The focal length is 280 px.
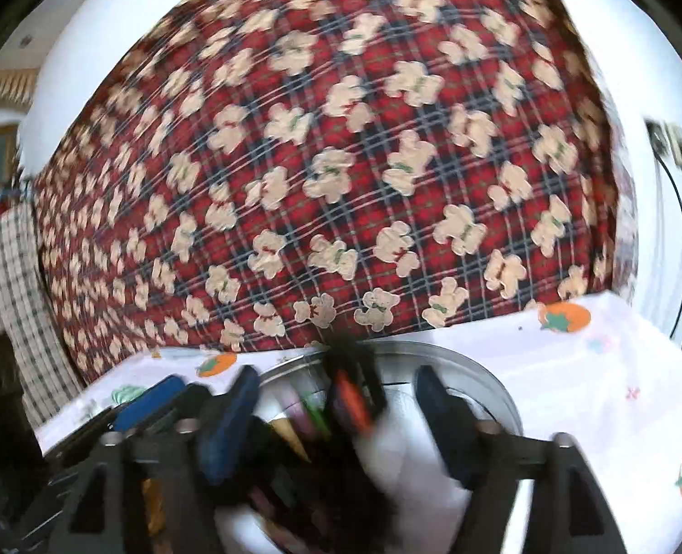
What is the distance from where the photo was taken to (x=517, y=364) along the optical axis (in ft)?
0.902

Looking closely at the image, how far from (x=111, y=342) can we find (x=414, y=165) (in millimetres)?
998

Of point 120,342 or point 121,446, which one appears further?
point 120,342

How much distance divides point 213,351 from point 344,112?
507 mm

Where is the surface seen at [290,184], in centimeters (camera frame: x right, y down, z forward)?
(-6.9, -12.9, 36.9)

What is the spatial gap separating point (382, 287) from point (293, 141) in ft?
0.810

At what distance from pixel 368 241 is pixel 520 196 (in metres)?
0.236

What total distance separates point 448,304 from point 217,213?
0.388 metres

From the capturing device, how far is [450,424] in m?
0.075

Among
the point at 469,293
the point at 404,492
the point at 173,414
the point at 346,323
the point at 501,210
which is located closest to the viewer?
the point at 173,414

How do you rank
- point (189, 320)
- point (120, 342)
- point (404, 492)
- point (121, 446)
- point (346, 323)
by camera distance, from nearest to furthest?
1. point (121, 446)
2. point (404, 492)
3. point (346, 323)
4. point (189, 320)
5. point (120, 342)

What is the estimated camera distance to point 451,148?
320mm

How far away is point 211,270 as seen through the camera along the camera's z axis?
44.7 centimetres

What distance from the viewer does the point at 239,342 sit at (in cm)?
50.2

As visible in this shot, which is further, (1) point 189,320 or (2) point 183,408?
(1) point 189,320

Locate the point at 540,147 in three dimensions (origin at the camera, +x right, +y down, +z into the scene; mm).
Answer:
(285, -192, 295)

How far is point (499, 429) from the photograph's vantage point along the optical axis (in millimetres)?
68

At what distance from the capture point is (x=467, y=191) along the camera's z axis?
34.0 cm

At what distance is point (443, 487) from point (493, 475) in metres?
0.151

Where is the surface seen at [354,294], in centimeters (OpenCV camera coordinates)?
(2.1, 2.6, 42.4)

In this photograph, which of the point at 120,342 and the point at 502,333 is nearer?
the point at 502,333

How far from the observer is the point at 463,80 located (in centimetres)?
28.0

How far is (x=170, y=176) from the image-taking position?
402mm
